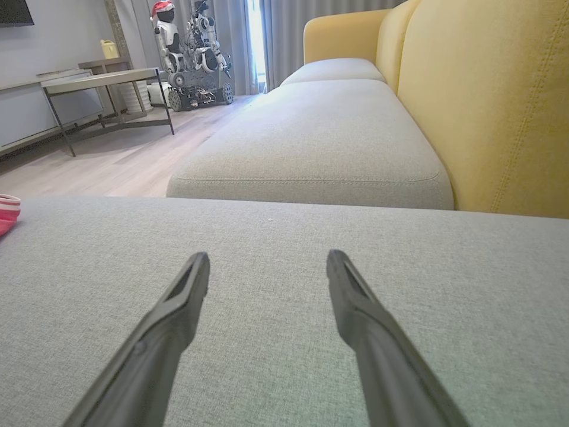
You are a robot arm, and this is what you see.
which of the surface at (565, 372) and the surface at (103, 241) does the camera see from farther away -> The surface at (103, 241).
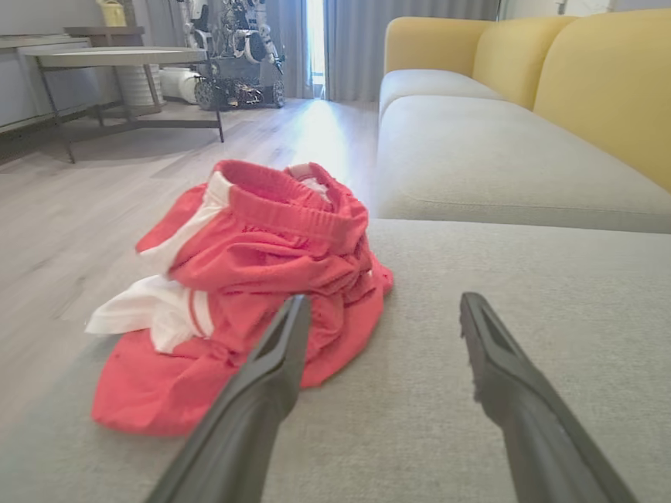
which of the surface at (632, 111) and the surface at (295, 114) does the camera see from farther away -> The surface at (295, 114).
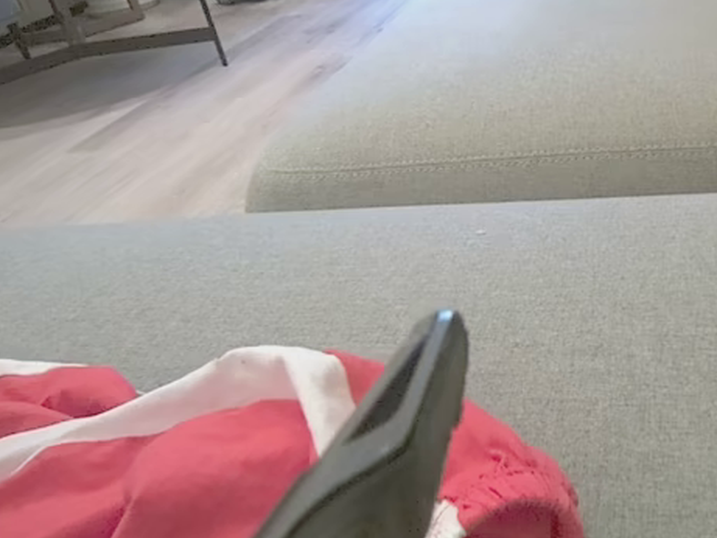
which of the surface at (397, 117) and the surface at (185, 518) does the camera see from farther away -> The surface at (397, 117).
